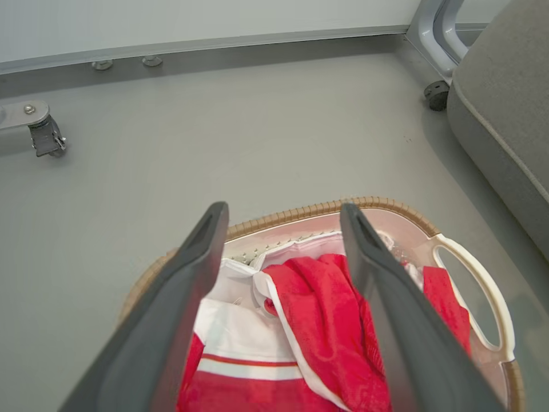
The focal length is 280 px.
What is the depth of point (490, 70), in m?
0.39
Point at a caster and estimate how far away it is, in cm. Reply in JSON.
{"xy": [437, 89], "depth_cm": 56.7}
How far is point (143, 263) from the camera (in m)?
0.37
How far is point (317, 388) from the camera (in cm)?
21.6
